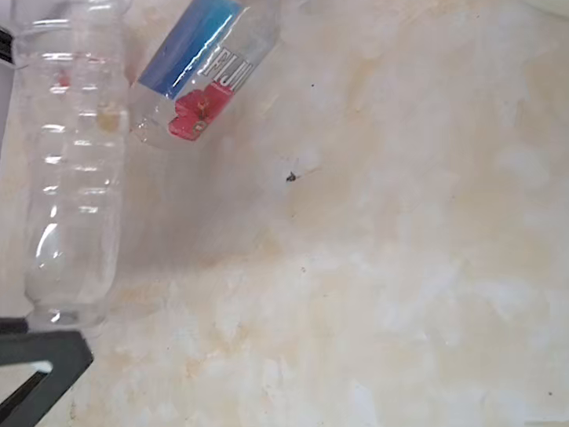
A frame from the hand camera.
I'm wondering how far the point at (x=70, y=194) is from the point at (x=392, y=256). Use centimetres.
17.2 centimetres
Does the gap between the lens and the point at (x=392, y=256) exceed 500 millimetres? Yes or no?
no
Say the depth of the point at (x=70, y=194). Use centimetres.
21.3 centimetres
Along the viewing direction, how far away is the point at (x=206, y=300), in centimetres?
38.1 centimetres
